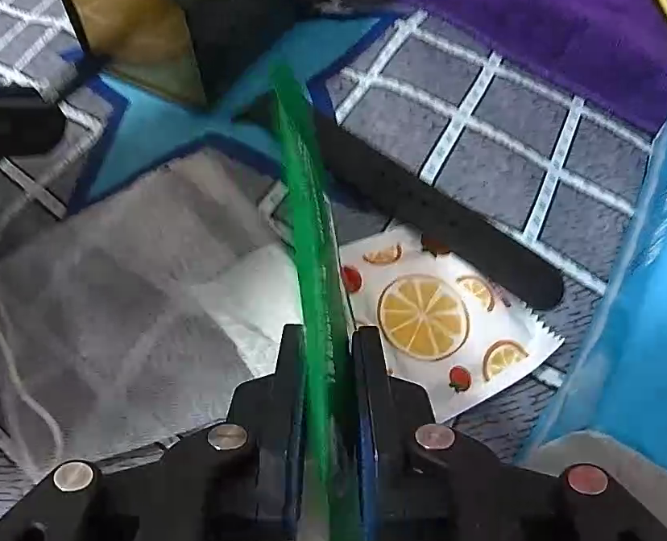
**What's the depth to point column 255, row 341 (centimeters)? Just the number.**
14.4

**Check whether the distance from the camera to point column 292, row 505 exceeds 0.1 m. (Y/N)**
N

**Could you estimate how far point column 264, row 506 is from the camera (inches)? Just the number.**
2.8

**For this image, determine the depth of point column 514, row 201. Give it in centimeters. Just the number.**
17.0

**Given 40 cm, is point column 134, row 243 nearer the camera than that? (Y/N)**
Y

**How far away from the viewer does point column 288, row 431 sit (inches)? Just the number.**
3.4

